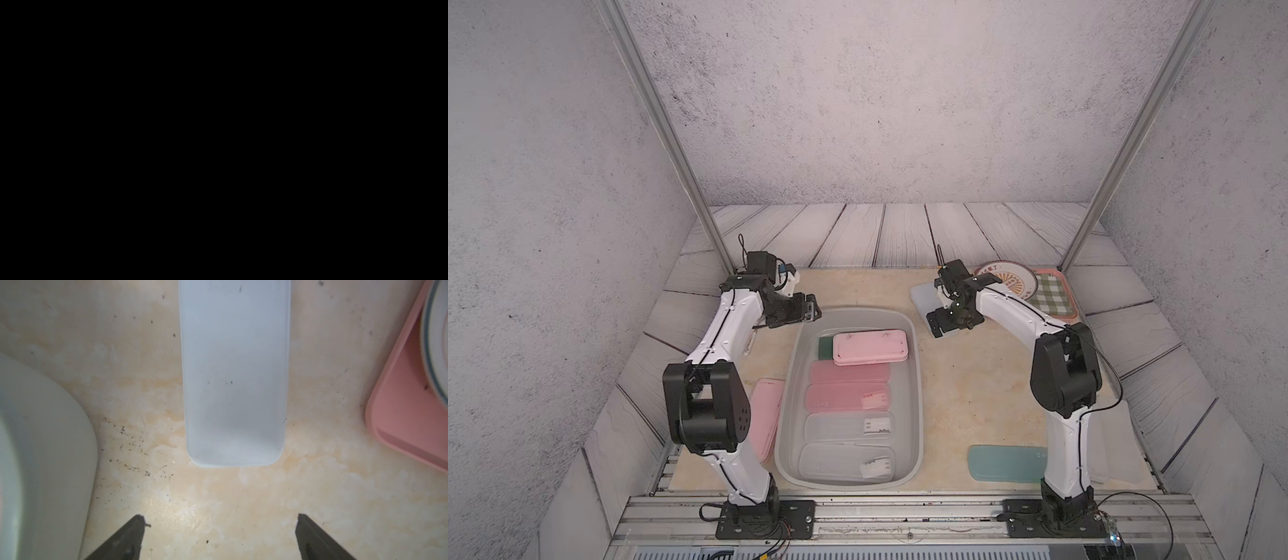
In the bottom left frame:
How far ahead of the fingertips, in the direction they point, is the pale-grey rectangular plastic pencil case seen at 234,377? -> I'd say 6.7 cm.
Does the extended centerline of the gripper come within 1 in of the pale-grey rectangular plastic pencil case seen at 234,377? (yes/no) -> No
